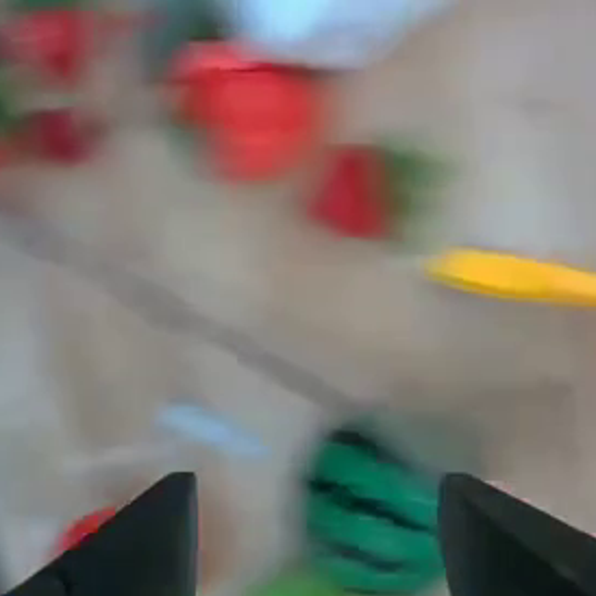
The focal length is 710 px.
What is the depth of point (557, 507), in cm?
24.3
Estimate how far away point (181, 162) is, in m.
0.279
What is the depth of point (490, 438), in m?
0.249
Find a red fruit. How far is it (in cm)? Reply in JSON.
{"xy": [351, 199], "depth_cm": 22.9}
